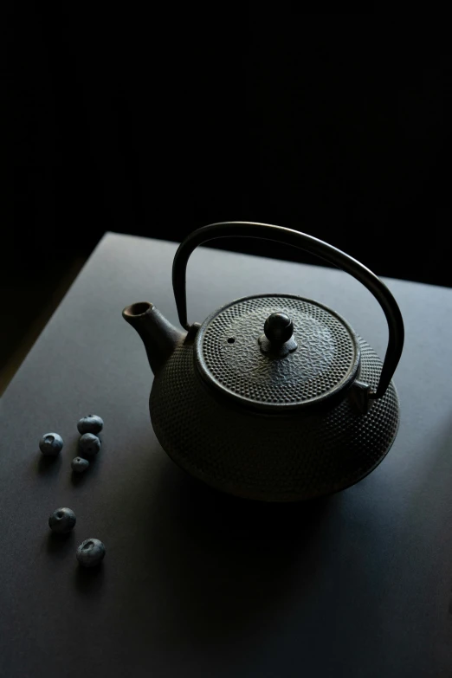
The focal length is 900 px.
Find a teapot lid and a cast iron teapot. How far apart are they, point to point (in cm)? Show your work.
Teapot lid: at (276, 351), depth: about 49.8 cm
Cast iron teapot: at (271, 383), depth: about 48.7 cm
Offset in the image plane: about 1.7 cm
Depth offset = 49.8 - 48.7 = 1.1 cm
Distance = sqrt(offset in the image plane^2 + depth offset^2) = sqrt(1.7^2 + 1.1^2) = 2.0 cm
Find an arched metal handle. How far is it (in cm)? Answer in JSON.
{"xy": [307, 248], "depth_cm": 47.0}
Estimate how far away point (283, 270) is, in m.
0.744
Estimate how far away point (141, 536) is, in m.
0.536
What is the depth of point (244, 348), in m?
0.505
